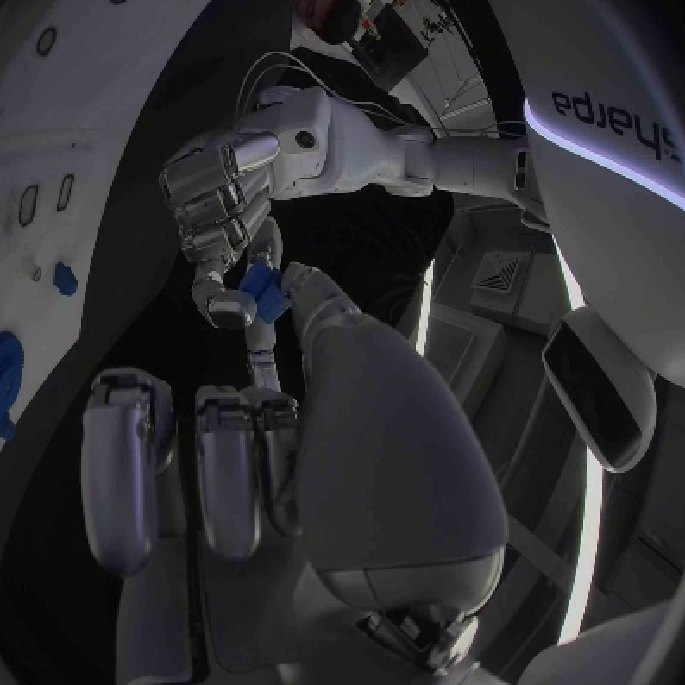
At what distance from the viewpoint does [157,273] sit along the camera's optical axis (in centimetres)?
45.2

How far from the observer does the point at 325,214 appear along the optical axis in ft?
3.41

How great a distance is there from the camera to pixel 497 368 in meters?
2.38

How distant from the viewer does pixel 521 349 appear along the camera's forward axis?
2.29 m

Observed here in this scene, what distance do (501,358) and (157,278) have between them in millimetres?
3009

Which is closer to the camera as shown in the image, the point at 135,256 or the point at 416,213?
the point at 135,256

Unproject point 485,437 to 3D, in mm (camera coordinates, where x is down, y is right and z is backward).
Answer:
(783, 1566, -2187)

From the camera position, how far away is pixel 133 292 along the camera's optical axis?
0.34m

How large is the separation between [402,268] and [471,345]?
1.55 meters

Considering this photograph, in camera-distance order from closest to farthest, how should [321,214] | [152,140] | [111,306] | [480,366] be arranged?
[152,140] → [111,306] → [321,214] → [480,366]

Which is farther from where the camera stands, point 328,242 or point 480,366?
point 480,366

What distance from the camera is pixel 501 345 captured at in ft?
7.64

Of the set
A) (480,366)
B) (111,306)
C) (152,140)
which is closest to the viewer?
(152,140)

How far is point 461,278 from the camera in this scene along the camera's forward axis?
2.88 meters

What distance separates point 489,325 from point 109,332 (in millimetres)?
2940

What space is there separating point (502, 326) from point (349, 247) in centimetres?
214.3

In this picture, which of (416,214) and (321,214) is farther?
(416,214)

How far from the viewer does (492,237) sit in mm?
2781

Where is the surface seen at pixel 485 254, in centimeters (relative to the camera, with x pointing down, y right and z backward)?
(-94.8, 191.5, -273.8)

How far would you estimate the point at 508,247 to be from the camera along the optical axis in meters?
2.60

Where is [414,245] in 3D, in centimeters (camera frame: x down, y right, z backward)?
(-47.6, 45.1, -136.7)

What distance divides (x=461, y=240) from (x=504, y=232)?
2.090 ft

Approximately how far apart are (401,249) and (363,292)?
330mm
